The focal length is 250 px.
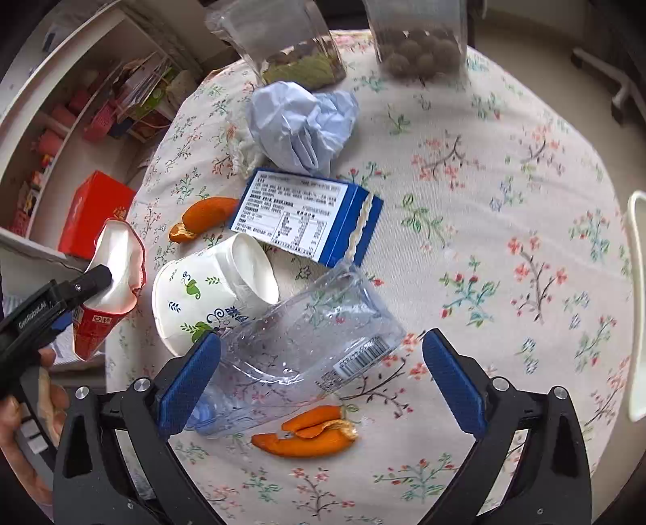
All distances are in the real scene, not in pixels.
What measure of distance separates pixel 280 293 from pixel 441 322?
10.7 centimetres

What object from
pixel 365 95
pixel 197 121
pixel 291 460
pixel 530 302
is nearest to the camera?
pixel 530 302

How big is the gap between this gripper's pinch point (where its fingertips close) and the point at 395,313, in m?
0.044

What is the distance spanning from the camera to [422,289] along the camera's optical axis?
0.141 meters

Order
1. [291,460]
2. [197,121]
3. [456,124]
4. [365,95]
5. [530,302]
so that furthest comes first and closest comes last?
[197,121], [365,95], [456,124], [291,460], [530,302]

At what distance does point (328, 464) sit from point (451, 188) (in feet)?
0.672

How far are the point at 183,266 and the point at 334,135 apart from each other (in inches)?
5.48

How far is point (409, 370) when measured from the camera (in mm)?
131

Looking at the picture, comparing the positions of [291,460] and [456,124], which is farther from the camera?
[456,124]

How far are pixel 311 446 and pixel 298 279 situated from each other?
4.39 inches

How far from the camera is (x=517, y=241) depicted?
12.5cm

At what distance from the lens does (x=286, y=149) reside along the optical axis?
14.3 centimetres

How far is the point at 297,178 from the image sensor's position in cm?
16.7

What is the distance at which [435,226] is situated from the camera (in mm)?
147

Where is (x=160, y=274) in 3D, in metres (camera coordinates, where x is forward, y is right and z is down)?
(0.152, -0.117, 0.007)

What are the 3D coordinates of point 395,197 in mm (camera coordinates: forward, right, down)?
(160, 49, -46)

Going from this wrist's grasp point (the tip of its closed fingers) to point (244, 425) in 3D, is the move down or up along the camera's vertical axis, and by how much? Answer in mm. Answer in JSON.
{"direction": "down", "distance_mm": 84}

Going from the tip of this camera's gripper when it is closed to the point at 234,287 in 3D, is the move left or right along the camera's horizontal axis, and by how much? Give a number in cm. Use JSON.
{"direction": "left", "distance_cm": 4.9}

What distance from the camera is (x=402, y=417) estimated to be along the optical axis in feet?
0.407

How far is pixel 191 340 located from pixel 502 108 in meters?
0.301

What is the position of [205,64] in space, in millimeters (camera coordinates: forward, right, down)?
(834, -585, -991)

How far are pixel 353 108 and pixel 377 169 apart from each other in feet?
0.172

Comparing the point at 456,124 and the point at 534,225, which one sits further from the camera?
the point at 456,124

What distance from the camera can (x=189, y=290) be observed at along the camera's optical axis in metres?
0.134

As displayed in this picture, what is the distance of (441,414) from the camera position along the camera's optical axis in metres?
0.117

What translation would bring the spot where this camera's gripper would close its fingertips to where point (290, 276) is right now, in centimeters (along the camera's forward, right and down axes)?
(4.2, -2.4, -2.9)

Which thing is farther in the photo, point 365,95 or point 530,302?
point 365,95
